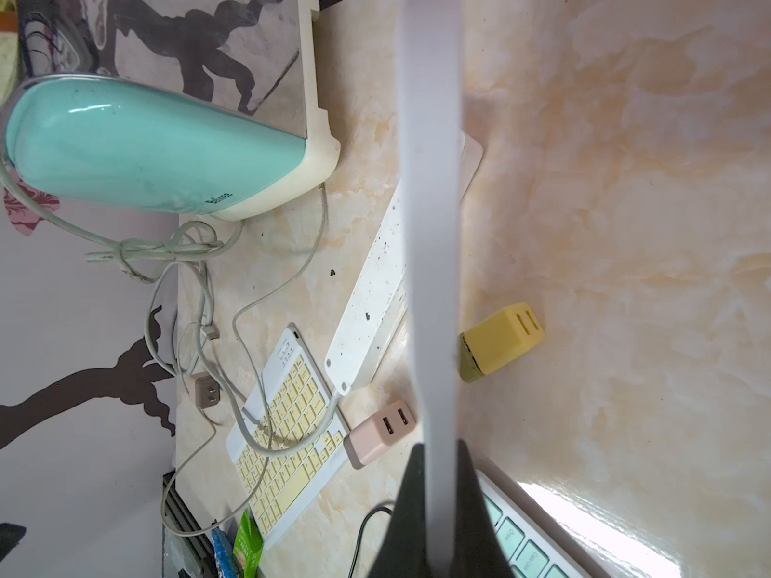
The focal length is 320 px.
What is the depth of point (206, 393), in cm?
47.8
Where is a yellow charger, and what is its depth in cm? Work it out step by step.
Position in the image: (499, 340)
Opposite edges: (483, 321), (508, 363)
Size in the image = √((508 − 483)² + (363 − 321)²) = 49 px
Real size ≈ 2.8 cm
Depth = focal length × real size ÷ size in the image = 320 × 2.8 ÷ 49 = 18.3 cm
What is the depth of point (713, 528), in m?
0.164
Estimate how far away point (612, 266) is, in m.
0.187
